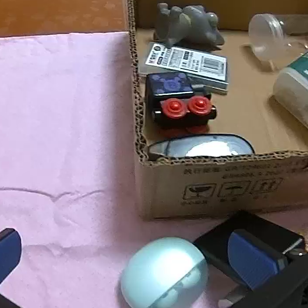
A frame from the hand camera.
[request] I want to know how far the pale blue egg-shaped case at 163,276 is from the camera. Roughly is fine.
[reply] Approximately 20 cm.
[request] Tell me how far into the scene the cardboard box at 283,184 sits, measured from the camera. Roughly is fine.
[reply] Approximately 22 cm.
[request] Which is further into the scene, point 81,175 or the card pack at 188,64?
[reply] My answer is the card pack at 188,64.
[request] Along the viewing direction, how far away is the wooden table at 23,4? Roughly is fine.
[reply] 43 cm or so.
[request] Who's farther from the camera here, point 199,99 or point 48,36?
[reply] Point 48,36 is more distant.
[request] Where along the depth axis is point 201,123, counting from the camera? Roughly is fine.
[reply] About 27 cm.
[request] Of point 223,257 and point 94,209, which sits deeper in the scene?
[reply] It would be point 94,209.
